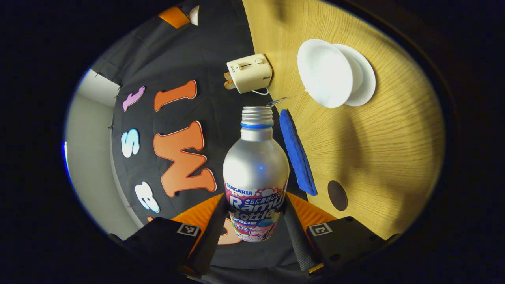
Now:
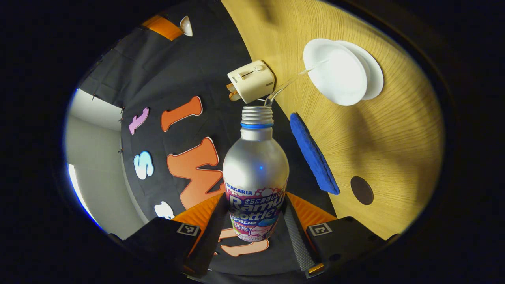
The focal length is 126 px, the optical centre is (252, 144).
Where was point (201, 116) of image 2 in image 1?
[193, 99]
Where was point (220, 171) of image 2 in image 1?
[204, 156]
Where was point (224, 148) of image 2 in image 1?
[211, 134]
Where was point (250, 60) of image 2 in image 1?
[253, 52]
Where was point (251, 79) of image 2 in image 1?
[249, 71]
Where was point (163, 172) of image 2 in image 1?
[147, 151]
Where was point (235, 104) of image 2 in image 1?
[229, 93]
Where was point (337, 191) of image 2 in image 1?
[315, 193]
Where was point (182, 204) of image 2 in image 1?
[163, 187]
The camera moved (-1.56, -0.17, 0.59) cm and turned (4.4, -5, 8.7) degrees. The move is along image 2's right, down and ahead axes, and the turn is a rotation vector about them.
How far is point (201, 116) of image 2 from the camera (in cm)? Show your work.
In image 1: (193, 99)
Lens distortion: too large to triangulate
Depth by eye ≈ 57.8 cm
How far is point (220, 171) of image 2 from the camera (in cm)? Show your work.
In image 1: (204, 156)
Lens distortion: small
Without the rotation = (204, 156) rotated by (-4.4, 5, -8.7) degrees = (219, 172)
Shift in x = 219 − 220 = -1 px, too small to triangulate
Depth by eye ≈ 49.2 cm
